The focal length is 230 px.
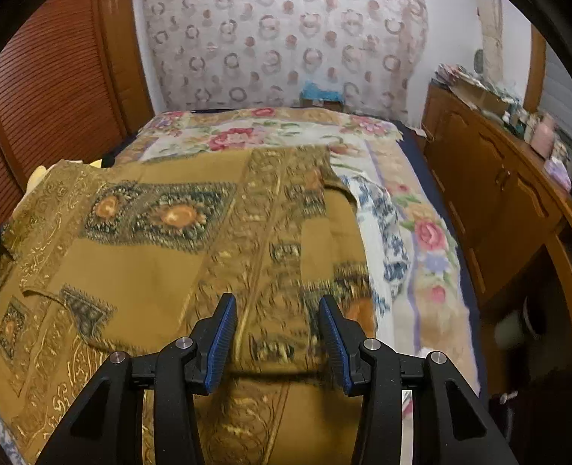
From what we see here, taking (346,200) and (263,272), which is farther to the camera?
(346,200)

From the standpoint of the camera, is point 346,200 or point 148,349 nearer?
point 148,349

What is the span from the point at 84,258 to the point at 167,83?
2.205 meters

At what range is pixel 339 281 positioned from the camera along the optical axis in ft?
0.487

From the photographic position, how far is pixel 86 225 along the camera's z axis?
0.630 ft

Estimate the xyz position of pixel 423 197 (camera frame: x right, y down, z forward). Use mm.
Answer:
(449, -118, 659)

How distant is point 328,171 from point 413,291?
367 millimetres

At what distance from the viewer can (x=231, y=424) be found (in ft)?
0.294

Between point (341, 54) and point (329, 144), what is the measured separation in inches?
43.69

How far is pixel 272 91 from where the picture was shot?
1.646m

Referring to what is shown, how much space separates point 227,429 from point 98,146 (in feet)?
4.383

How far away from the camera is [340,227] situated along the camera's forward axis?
178 mm

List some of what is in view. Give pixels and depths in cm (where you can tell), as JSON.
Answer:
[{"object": "wooden cabinet", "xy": [501, 201]}, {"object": "floral bedspread", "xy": [426, 231], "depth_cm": 55.4}, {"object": "blue-white cloth", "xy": [381, 224]}]

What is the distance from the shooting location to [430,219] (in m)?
0.589

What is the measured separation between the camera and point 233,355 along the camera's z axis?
0.112 m

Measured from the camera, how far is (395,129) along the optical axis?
102.2cm

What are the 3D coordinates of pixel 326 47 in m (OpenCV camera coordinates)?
(0.322, -1.397, 1.312)

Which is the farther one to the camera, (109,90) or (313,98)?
(313,98)
